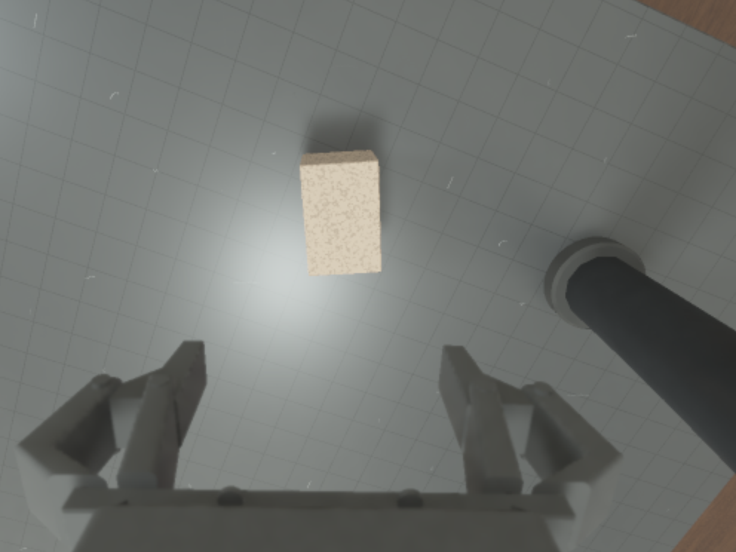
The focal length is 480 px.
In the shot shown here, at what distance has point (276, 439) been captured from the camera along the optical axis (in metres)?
0.54

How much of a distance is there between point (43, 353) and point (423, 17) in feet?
1.58

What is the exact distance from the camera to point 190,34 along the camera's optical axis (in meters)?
0.38

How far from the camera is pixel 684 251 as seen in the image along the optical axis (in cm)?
49.3

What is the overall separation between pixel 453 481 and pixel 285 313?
0.28 m

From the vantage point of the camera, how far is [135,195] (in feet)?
1.38

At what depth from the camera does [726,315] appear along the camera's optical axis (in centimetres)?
52.5

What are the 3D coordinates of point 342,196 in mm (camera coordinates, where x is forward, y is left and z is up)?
(377, 22, 63)

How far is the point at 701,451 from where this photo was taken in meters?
0.59

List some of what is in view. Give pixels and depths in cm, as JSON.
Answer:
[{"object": "box", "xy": [342, 212], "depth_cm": 38.3}]

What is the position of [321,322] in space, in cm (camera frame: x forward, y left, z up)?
(48.8, 4.9, -4.6)

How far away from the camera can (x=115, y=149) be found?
405mm

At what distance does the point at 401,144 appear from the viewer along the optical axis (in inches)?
16.84
